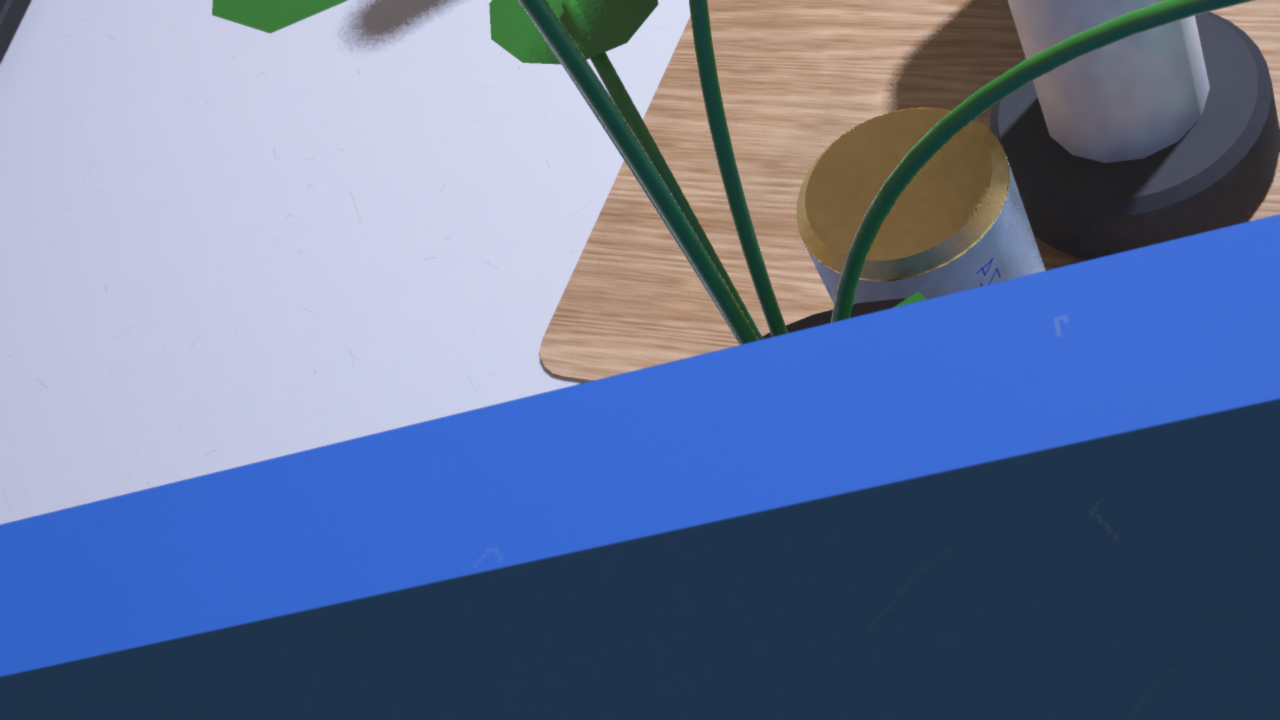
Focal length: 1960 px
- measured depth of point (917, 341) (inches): 7.5
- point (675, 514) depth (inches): 7.4
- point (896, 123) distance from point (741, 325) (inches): 7.6
